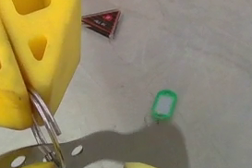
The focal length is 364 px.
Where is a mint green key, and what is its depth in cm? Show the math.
Location: (163, 105)
Edges: (153, 103), (175, 108)
Apparent size = √((175 − 153)² + (108 − 103)²) = 23 px
Physical size ≈ 2.3 cm
Distance = focal length × physical size / apparent size = 364 × 2.3 / 23 = 36.4 cm
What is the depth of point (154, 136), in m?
0.362
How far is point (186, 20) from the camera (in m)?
0.524
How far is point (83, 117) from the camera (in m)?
0.388
